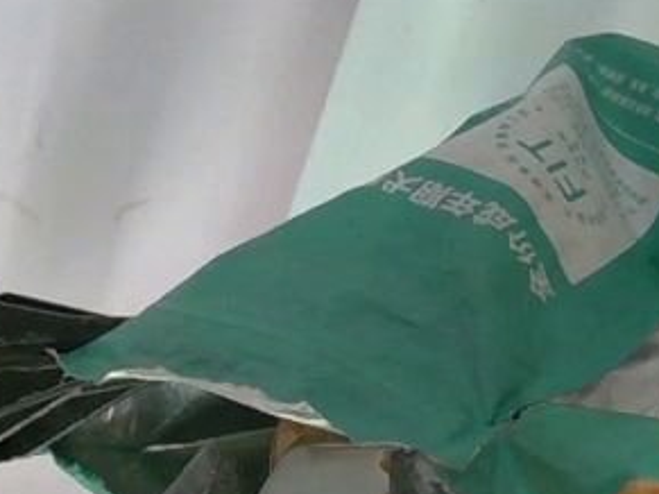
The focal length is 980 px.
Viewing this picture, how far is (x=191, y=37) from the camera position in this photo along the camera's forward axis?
2.551 feet

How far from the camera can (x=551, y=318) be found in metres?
0.21

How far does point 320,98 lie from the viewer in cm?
86.1

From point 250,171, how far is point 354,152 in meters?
0.13

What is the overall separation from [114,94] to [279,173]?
0.17m

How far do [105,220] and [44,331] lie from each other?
1.852ft

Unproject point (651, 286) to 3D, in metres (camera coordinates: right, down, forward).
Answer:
(0.083, 0.011, 0.254)

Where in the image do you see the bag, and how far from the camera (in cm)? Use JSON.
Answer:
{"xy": [528, 245], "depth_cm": 22.1}

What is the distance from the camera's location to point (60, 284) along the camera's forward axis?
2.677 feet

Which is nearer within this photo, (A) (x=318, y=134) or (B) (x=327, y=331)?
(B) (x=327, y=331)

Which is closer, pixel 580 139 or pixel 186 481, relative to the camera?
pixel 186 481

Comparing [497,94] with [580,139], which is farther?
[497,94]

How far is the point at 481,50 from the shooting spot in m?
0.66

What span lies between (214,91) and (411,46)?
0.580 feet

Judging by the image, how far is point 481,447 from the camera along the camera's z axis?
0.18 metres

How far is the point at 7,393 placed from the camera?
0.25 m

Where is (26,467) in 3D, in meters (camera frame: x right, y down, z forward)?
(-0.282, 0.205, 0.886)

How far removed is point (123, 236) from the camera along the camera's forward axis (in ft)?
2.72
